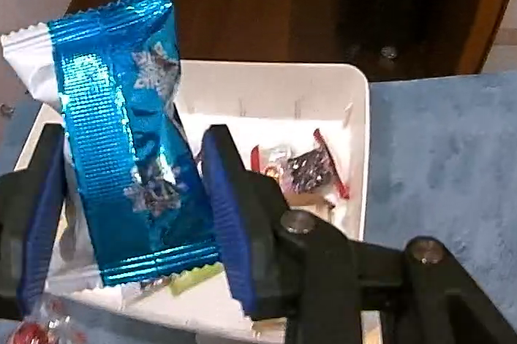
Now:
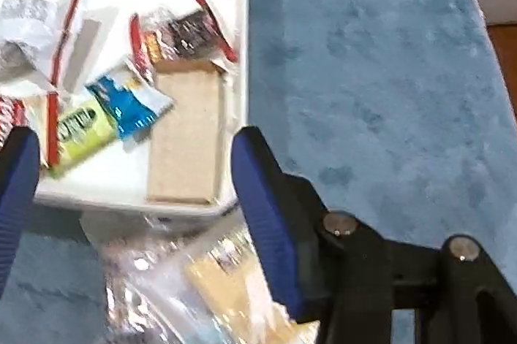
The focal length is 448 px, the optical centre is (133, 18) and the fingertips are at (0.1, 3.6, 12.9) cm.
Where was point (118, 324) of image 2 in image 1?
out of view
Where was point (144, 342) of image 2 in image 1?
out of view
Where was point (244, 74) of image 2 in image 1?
[358, 212]
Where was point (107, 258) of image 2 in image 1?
out of view
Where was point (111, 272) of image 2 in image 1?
out of view
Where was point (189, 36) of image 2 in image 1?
[307, 174]
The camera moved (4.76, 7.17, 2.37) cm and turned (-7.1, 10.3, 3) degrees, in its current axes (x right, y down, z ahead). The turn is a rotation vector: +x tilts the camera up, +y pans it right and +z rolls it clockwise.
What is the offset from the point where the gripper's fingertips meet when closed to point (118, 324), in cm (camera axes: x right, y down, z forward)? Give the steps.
Match in image 1: out of view, so can't triangulate
Estimated depth ≈ 25.2 cm
Right of the camera ≈ -1.1 cm
Down from the camera ≈ 20.8 cm
Offset = (right, down, depth) - fingertips = (-1.1, 20.8, 25.2) - (0.1, 3.6, 12.9) = (-1.2, 17.2, 12.3) cm
Between the fingers? no
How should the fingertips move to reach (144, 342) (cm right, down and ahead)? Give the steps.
Match in image 1: out of view, so can't triangulate
Estimated depth ≈ 24.4 cm
Right of the camera ≈ 0.7 cm
Down from the camera ≈ 21.9 cm
Offset = (right, down, depth) - fingertips = (0.7, 21.9, 24.4) - (0.1, 3.6, 12.9) = (0.6, 18.3, 11.5) cm
Between the fingers? no
